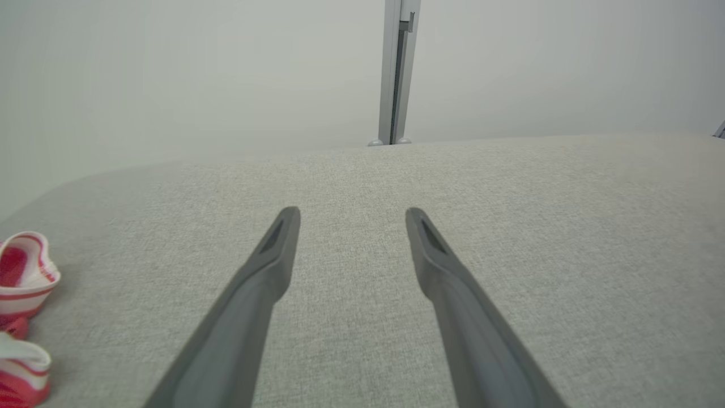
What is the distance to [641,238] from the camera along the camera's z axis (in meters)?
0.214

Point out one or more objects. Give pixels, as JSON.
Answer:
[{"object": "garment", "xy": [22, 278]}]

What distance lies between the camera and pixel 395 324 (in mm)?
161

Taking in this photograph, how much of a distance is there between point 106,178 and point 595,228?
509 millimetres

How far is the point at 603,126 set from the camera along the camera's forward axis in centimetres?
72.3

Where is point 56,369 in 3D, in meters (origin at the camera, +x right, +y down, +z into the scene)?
(-0.167, 0.095, 0.140)

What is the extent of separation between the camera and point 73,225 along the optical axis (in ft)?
0.791

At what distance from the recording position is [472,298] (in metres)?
0.066

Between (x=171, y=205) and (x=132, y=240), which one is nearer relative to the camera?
(x=132, y=240)

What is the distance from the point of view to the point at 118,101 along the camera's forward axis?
525 millimetres

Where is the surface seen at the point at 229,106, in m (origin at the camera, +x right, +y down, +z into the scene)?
(-0.271, -0.183, 0.565)

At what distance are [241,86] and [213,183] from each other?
0.336 meters

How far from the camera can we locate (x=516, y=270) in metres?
0.190

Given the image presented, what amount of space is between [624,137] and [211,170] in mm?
579

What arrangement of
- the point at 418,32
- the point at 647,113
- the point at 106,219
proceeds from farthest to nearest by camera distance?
the point at 647,113, the point at 418,32, the point at 106,219

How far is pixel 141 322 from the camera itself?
0.162 meters

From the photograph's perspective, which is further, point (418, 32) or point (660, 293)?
point (418, 32)

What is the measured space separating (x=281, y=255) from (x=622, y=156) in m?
0.448
